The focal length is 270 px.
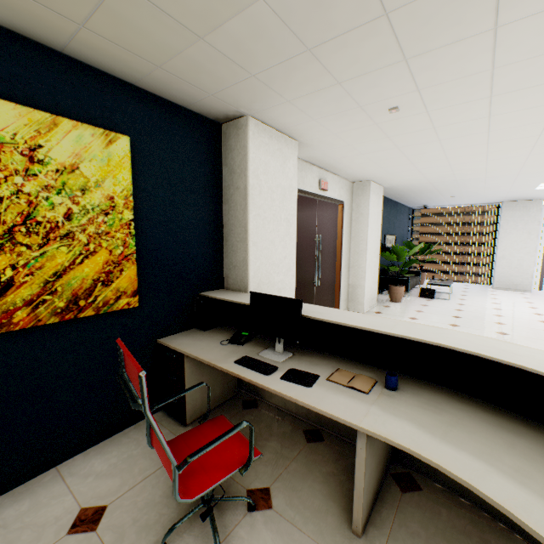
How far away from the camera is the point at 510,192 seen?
24.2ft

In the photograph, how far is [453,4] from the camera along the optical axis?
148 cm

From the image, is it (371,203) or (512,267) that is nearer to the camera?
(371,203)

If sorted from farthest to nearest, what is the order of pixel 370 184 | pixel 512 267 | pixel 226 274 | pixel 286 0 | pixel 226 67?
pixel 512 267 > pixel 370 184 > pixel 226 274 > pixel 226 67 > pixel 286 0

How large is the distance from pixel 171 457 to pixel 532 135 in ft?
16.1

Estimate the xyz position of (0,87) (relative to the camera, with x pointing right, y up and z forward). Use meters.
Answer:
(-1.68, 1.14, 1.68)

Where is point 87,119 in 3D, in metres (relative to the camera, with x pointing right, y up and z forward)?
(-1.40, 1.15, 2.05)

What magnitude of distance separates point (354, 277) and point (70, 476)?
5.77 m

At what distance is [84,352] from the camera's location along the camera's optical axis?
7.12 feet

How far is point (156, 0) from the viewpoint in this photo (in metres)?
1.47

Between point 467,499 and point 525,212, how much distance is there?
416 inches

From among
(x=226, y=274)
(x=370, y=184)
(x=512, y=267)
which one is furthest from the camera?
(x=512, y=267)

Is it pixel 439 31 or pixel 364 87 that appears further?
pixel 364 87

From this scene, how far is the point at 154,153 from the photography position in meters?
2.49

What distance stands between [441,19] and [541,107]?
193 cm

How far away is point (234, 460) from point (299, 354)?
3.23 feet

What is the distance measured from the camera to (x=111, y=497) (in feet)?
5.99

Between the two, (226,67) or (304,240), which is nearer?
(226,67)

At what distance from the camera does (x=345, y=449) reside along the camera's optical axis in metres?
2.26

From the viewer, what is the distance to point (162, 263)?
8.68 ft

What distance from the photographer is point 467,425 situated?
1.48m

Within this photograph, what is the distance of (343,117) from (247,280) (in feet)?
6.65

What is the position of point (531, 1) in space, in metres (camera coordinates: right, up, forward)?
(1.39, 1.45, 1.45)
